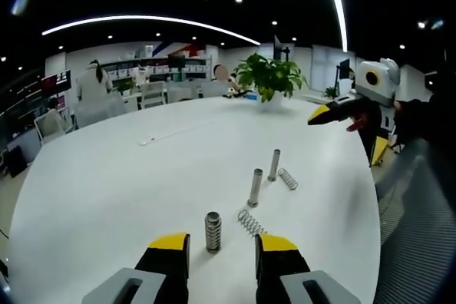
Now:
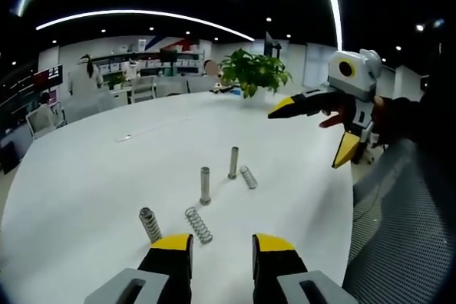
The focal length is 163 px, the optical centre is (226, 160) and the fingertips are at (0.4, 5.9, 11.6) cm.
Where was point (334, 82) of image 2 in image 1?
[360, 90]
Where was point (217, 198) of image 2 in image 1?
[262, 200]
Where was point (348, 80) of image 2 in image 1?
[373, 89]
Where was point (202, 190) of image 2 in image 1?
[252, 192]
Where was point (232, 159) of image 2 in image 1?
[274, 161]
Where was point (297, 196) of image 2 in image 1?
[332, 195]
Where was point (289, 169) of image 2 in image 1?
[320, 170]
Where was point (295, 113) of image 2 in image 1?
[329, 119]
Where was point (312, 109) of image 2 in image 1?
[344, 115]
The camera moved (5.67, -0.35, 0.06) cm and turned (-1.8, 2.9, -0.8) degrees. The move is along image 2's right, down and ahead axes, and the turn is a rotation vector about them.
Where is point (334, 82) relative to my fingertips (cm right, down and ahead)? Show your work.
In image 1: (360, 90)
Lens distortion: too large to triangulate
Depth by eye ≈ 19.7 cm
Right of the camera ≈ 17.3 cm
Down from the camera ≈ -12.5 cm
Offset = (right, down, depth) − fingertips = (17.3, -12.5, 19.7) − (0.4, 5.9, 11.6) = (16.9, -18.4, 8.1) cm
Between the fingers? no
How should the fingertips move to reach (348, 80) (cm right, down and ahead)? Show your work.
In image 1: (373, 89)
Lens distortion: too large to triangulate
Depth by eye ≈ 16.6 cm
Right of the camera ≈ 17.7 cm
Down from the camera ≈ -11.5 cm
Offset = (right, down, depth) − fingertips = (17.7, -11.5, 16.6) − (0.4, 5.9, 11.6) = (17.3, -17.4, 5.0) cm
Between the fingers? no
